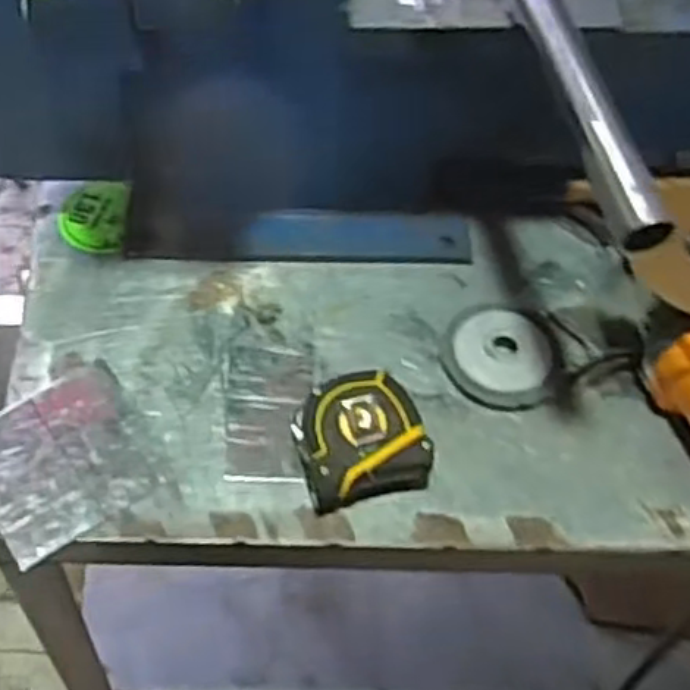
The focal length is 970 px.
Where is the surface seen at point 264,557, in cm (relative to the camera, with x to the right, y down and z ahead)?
(-4.8, 12.3, 56.4)

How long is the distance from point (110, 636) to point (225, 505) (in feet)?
1.388

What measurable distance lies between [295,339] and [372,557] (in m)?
0.154

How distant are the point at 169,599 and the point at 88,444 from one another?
0.404m

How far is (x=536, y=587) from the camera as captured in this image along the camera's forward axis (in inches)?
36.93

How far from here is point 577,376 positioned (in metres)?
0.641

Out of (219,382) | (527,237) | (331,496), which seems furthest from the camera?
(527,237)

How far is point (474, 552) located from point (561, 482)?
0.070m

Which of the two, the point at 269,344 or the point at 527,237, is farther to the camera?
the point at 527,237

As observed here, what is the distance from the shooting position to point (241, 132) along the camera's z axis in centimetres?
64.2

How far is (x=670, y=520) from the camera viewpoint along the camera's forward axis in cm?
59.5

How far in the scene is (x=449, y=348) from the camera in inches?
25.26

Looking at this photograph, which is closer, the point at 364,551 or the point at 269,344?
the point at 364,551

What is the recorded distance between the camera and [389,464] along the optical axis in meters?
0.567

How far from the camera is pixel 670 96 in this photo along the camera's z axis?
2.150ft

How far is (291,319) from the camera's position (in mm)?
653

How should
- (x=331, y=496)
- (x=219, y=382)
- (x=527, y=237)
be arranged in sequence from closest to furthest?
1. (x=331, y=496)
2. (x=219, y=382)
3. (x=527, y=237)

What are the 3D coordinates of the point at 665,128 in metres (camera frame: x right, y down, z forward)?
(0.213, -0.147, 0.690)

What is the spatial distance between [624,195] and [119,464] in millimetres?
319

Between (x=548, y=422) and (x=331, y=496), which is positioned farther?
(x=548, y=422)

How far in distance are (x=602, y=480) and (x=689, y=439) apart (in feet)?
0.189

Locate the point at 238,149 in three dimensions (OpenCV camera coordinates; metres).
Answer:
(-0.074, -0.133, 0.651)

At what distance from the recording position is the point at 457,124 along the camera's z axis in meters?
0.694
